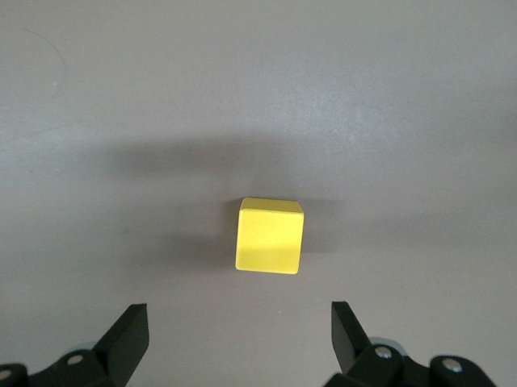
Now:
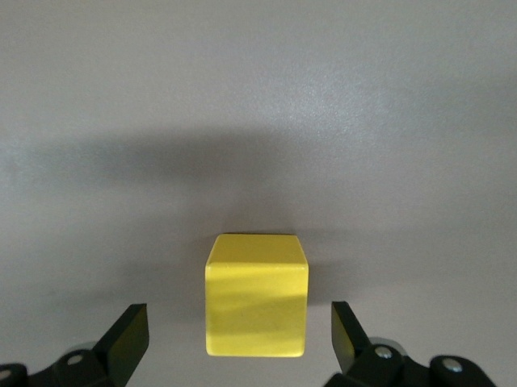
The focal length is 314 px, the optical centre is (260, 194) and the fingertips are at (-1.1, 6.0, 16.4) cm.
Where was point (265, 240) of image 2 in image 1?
[276, 201]
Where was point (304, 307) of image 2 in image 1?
[299, 240]
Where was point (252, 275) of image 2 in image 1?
[268, 217]
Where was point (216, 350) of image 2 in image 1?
[242, 266]
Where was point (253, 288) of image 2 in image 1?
[268, 226]
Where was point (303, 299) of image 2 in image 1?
[299, 235]
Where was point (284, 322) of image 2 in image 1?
[286, 250]
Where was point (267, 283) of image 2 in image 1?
[277, 223]
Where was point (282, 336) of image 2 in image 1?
[284, 258]
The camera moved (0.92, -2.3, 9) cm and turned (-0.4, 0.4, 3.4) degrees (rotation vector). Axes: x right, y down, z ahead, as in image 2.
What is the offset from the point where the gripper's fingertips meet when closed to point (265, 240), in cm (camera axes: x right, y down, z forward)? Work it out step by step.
In image 1: (276, 201)
Lens distortion: small
Without the rotation = (276, 201) rotated by (0.4, -0.4, -3.4) degrees = (274, 198)
Shift in y = 198 − 240 = -42 px
Pixels from centre = 198 − 194 = 4 px
Depth = (focal length × move down − pixels from centre × move ahead) ÷ shift = (314 × (-2.3) − 4 × 9) ÷ (-42) = (-722.2 − 36) ÷ (-42) = -758.2 ÷ (-42) = 18.1 cm
Right of the camera = (x − centre x) × depth ÷ focal length = (265 − 260) × 18.1 ÷ 314 = 0.3 cm
Down from the camera = (y − centre y) × depth ÷ focal length = (240 − 194) × 18.1 ÷ 314 = 2.7 cm
Offset = (right, down, depth) − fingertips = (0.3, 2.7, 18.1) − (-1.1, 6.0, 16.4) = (1.4, -3.3, 1.7) cm
Would the fingertips close on that exact spot? no
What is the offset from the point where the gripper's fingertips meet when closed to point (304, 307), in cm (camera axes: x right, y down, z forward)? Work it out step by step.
In image 1: (299, 240)
Lens distortion: small
Without the rotation = (299, 240) rotated by (0.4, -0.4, -3.4) degrees = (299, 235)
Shift in y = 235 − 307 = -72 px
Pixels from centre = 235 − 194 = 41 px
Depth = (focal length × move down − pixels from centre × move ahead) ÷ shift = (314 × (-2.3) − 41 × 9) ÷ (-72) = (-722.2 − 369) ÷ (-72) = -1091.2 ÷ (-72) = 15.2 cm
Right of the camera = (x − centre x) × depth ÷ focal length = (304 − 260) × 15.2 ÷ 314 = 2.1 cm
Down from the camera = (y − centre y) × depth ÷ focal length = (307 − 194) × 15.2 ÷ 314 = 5.5 cm
Offset = (right, down, depth) − fingertips = (2.1, 5.5, 15.2) − (-1.1, 6.0, 16.4) = (3.2, -0.5, -1.2) cm
Would the fingertips close on that exact spot? maybe
